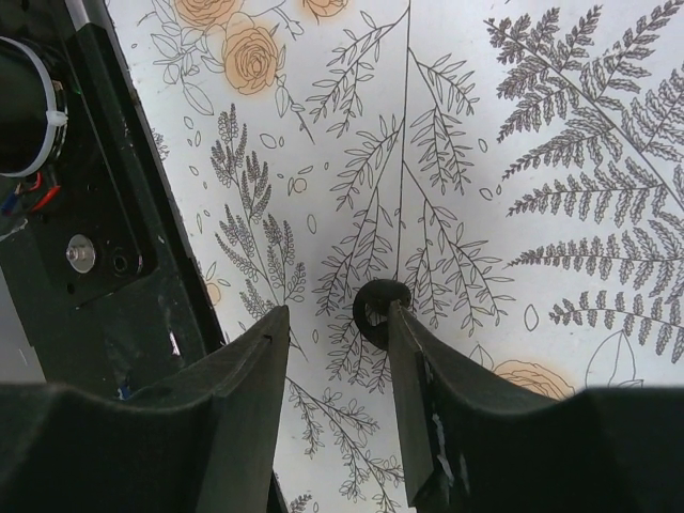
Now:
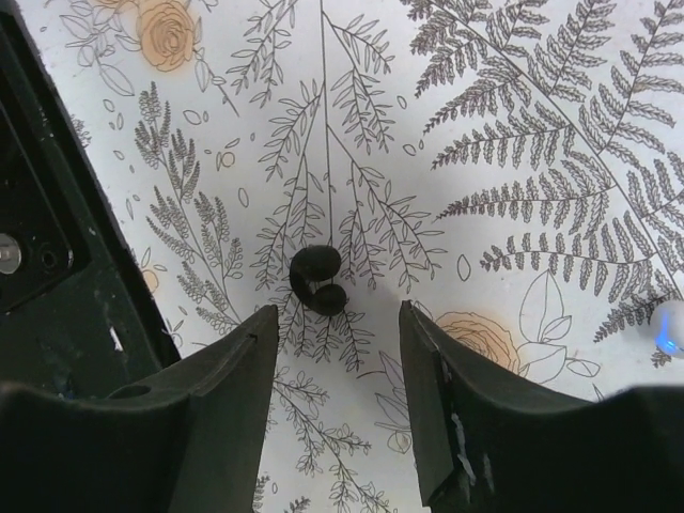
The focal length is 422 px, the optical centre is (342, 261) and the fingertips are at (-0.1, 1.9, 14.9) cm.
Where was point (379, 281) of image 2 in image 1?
[441, 321]
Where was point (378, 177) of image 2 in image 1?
[451, 218]
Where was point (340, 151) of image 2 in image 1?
[414, 188]
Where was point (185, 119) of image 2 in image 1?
[261, 142]
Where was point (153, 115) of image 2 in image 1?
[230, 136]
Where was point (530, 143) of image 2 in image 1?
[616, 199]
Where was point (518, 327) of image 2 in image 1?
[584, 384]
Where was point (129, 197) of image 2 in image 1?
[200, 211]
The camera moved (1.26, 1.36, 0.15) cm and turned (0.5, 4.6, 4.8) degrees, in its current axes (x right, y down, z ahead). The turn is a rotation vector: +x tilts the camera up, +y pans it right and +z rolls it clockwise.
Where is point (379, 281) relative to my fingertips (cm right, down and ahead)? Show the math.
Match in image 1: (441, 321)
Lens distortion: small
Corrected for the turn = (441, 321) rotated by (-0.5, -4.6, -4.8) degrees = (411, 317)
Disparity in y = 317 - 281 = 36 px
Pixels from centre = 317 - 261 = 56 px
Depth = (focal length · move down - pixels from centre · move ahead) / disparity = (422 · 1.36 - 56 · 0.15) / 36 = (573.92 - 8.4) / 36 = 565.52 / 36 = 15.7 cm
Right of the camera = (x - centre x) · depth / focal length = (379 - 342) · 15.7 / 422 = 1.4 cm
Down from the camera = (y - centre y) · depth / focal length = (281 - 261) · 15.7 / 422 = 0.7 cm
From the fingertips = (right, down, depth) - fingertips = (1.4, 0.7, 15.7) - (-0.1, 1.9, 14.9) = (1.5, -1.2, 0.8) cm
Is that point where the fingertips would close? maybe
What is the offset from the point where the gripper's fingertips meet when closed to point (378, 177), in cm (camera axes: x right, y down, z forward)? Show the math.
Match in image 1: (451, 218)
Lens distortion: small
Corrected for the turn = (451, 218) rotated by (-0.5, -4.6, -4.8) degrees = (412, 215)
Disparity in y = 215 - 177 = 38 px
Pixels from centre = 215 - 261 = -46 px
Depth = (focal length · move down - pixels from centre · move ahead) / disparity = (422 · 1.36 - (-46) · 0.15) / 38 = (573.92 - (-6.9)) / 38 = 580.82 / 38 = 15.3 cm
Right of the camera = (x - centre x) · depth / focal length = (378 - 342) · 15.3 / 422 = 1.3 cm
Down from the camera = (y - centre y) · depth / focal length = (177 - 261) · 15.3 / 422 = -3.0 cm
From the fingertips = (right, down, depth) - fingertips = (1.3, -3.0, 15.3) - (-0.1, 1.9, 14.9) = (1.4, -4.9, 0.4) cm
Is that point where the fingertips would close? no
